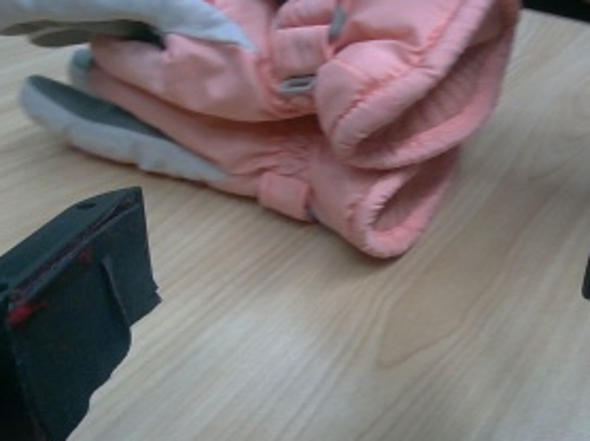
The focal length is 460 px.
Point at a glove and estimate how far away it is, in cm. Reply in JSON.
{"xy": [266, 160], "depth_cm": 19.5}
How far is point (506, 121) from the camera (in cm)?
26.4
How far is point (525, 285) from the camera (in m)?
0.173
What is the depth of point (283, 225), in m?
0.199
